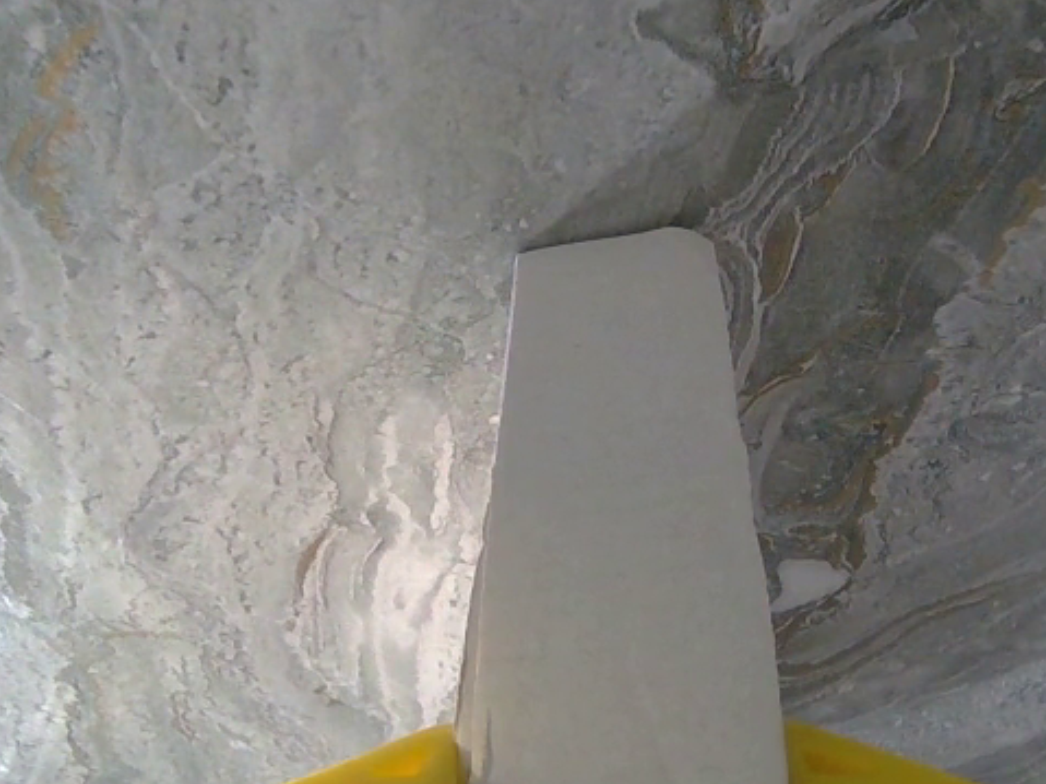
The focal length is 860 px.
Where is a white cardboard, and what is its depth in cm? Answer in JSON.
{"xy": [619, 717], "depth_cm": 7.8}
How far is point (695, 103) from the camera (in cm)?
11.6
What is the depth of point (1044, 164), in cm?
12.6
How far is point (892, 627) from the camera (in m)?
0.22
